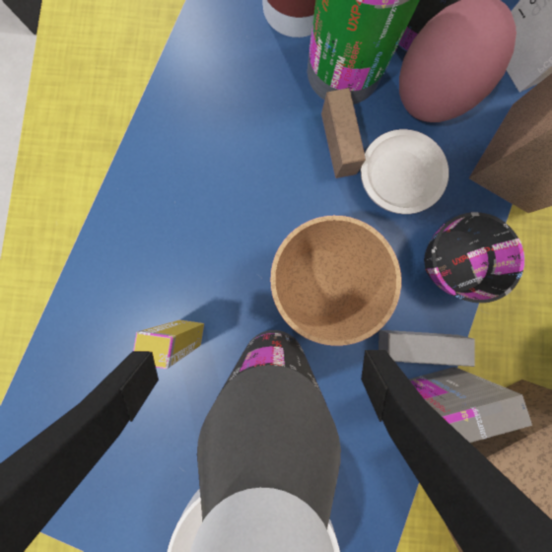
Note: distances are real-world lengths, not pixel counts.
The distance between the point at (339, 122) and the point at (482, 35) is 3 inches.
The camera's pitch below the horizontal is 86°.
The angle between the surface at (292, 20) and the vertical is 1°.
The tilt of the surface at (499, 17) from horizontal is 9°.
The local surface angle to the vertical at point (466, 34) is 65°.
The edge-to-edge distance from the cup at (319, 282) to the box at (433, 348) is 1 inch.
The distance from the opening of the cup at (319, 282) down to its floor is 2 inches.
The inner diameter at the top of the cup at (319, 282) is 3 inches.
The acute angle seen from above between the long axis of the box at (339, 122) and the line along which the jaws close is 79°.
